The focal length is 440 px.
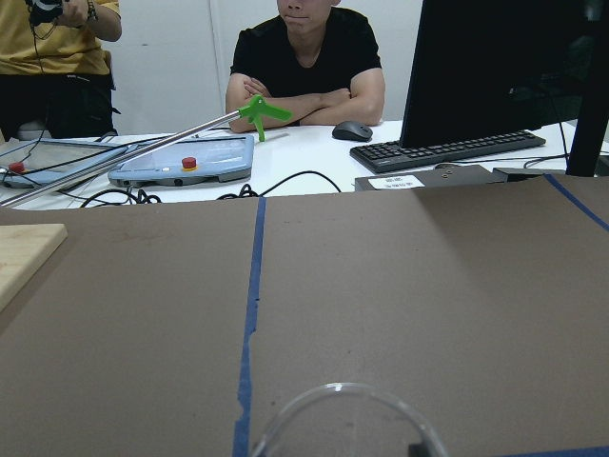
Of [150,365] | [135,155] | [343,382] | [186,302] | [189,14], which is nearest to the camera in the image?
[343,382]

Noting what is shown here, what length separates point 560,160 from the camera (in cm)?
94.7

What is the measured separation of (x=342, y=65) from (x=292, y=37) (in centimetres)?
16.1

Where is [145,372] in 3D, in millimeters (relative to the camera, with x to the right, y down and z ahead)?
(-123, 112, 338)

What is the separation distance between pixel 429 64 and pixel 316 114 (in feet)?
2.246

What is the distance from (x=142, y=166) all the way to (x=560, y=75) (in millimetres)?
793

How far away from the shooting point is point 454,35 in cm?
57.6

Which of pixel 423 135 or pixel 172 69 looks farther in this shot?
pixel 172 69

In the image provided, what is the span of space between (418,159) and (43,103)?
1245mm

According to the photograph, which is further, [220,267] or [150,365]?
[220,267]

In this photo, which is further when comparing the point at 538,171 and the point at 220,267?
the point at 538,171

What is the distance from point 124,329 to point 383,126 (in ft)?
3.245

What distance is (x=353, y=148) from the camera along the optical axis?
1.032 m

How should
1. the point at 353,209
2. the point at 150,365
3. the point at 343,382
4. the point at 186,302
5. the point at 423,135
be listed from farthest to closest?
the point at 423,135
the point at 353,209
the point at 186,302
the point at 150,365
the point at 343,382

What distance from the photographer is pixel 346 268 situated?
45.2 centimetres

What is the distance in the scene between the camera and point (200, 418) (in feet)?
0.987

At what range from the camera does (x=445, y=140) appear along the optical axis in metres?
0.667

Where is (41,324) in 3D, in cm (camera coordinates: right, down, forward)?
(-23.6, 8.7, 39.2)

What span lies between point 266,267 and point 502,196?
1.096ft

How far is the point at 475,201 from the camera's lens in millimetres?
572

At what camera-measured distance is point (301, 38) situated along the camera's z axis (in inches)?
48.75

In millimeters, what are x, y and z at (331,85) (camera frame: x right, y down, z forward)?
(77, -421, 1306)

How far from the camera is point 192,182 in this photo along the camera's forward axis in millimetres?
900
